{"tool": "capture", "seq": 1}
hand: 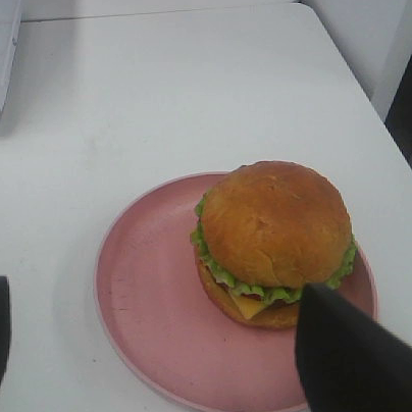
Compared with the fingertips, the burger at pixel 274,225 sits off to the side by 7 cm right.
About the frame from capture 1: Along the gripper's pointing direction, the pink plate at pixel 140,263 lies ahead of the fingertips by 26 cm.
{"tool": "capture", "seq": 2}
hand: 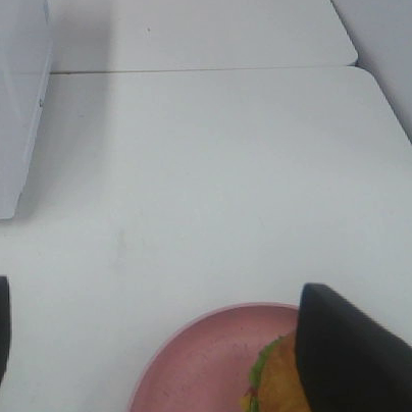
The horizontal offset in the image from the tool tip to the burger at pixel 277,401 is 6 cm right.
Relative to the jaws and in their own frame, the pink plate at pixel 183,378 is 2 cm right, 17 cm down and 19 cm forward.
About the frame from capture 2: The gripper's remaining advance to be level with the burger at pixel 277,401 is 12 cm.
